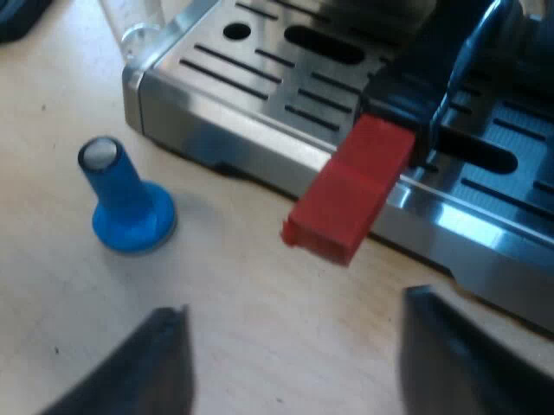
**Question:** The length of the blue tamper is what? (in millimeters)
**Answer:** 72

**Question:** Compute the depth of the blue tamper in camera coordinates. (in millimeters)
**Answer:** 309

